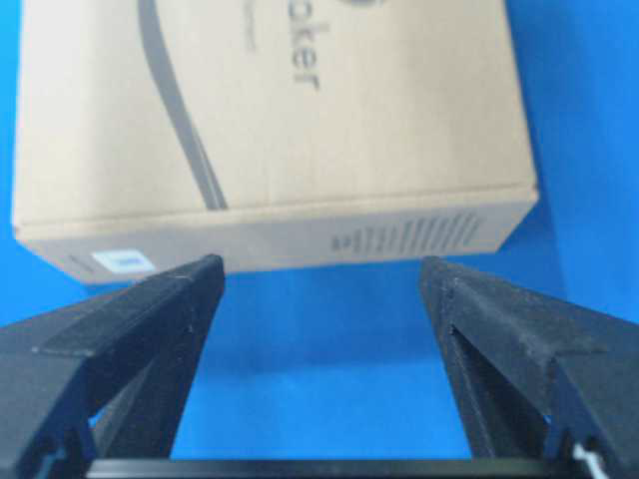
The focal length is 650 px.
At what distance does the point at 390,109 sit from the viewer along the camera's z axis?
265 millimetres

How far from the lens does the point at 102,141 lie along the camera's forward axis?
0.266 m

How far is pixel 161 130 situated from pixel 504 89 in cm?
14.2

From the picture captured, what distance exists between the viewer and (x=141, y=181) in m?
0.262

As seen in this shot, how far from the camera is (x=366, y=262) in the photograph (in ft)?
1.063

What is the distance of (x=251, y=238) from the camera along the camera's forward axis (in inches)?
10.88

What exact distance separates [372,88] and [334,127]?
23 millimetres

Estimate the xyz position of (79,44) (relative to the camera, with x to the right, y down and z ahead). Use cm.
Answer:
(-10.1, -8.7, 27.7)

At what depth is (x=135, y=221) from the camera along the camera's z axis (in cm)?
25.8

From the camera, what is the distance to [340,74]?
0.269 metres

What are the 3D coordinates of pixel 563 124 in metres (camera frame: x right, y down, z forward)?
(0.130, -0.065, 0.340)

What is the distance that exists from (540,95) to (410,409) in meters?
0.179

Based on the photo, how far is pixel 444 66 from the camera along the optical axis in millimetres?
269

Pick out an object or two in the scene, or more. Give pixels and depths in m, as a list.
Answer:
- box (275, 131): 0.264 m

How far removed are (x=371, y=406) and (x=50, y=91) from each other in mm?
199
